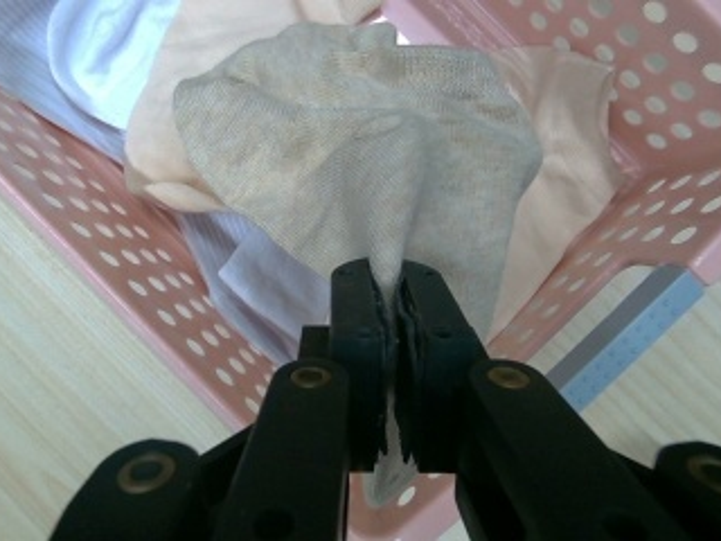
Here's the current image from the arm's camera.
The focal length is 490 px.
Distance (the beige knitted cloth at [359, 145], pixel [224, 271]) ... 10.3 cm
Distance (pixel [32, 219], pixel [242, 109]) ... 8.4 cm
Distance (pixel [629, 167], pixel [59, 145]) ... 27.3 cm
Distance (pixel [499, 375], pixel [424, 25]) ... 21.4 cm
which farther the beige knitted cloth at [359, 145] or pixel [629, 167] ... pixel [629, 167]
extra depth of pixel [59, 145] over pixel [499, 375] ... 14.9 cm
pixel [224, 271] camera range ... 20.2 cm
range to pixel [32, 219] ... 15.9 cm
